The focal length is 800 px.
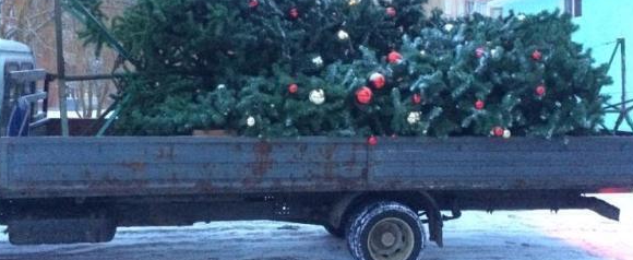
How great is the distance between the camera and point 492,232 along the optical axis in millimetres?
9008

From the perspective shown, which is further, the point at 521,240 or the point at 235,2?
the point at 521,240

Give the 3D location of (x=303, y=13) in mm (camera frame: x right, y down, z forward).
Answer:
(-118, -1094, 7531)

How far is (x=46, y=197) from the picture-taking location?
245 inches

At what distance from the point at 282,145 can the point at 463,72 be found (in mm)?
1676

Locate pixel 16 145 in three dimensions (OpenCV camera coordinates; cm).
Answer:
(-225, 12, 607)

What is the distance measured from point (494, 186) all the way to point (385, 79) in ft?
4.19

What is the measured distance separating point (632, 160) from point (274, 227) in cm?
406

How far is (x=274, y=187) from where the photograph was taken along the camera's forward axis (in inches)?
252

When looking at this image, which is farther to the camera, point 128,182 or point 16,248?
point 16,248

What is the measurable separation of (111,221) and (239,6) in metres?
2.15

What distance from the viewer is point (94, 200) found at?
658 cm

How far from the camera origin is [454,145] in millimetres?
6591

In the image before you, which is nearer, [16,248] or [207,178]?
[207,178]

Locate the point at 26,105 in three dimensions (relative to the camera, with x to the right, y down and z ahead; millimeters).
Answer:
(-2480, -211, 6913)

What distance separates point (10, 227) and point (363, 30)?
11.8ft

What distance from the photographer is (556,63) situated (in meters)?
6.82

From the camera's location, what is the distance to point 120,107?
7120mm

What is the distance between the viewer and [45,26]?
15.9 m

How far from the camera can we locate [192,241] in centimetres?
840

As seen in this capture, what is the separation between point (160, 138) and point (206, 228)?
3060mm
